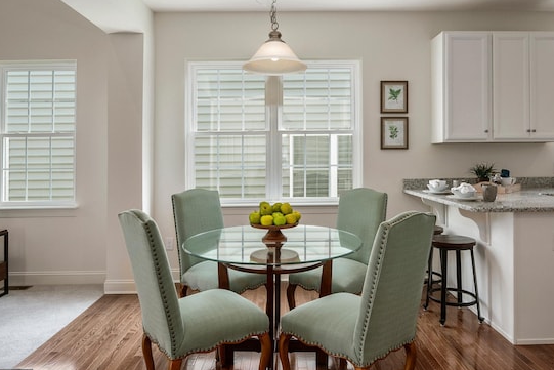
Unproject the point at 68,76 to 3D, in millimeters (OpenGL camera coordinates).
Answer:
(-2144, 1118, -4062)

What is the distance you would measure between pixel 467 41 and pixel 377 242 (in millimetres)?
2907

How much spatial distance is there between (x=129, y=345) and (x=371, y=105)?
3011 millimetres

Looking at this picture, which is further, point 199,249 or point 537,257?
point 537,257

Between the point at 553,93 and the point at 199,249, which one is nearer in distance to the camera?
the point at 199,249

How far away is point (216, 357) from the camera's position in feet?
8.22

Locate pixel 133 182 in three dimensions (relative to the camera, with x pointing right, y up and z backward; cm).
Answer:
(-134, 2, -372)

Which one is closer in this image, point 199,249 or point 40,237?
point 199,249

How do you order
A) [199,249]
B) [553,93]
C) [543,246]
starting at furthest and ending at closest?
[553,93]
[543,246]
[199,249]

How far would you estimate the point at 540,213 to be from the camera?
8.40 ft

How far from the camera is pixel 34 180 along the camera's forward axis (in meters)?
4.11

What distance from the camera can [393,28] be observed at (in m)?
3.92

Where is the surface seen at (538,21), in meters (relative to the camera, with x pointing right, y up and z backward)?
(2.70, 1.70, -3.91)

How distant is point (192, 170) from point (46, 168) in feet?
4.89

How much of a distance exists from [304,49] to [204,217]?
2.06m

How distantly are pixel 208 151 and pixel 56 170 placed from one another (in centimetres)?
156

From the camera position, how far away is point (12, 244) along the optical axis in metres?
4.09

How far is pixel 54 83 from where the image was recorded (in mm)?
4065

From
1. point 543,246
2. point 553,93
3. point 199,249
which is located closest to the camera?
point 199,249

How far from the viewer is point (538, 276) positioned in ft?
8.48

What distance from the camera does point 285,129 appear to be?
405cm

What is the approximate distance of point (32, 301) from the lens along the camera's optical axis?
360 cm

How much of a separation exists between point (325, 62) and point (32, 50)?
296cm
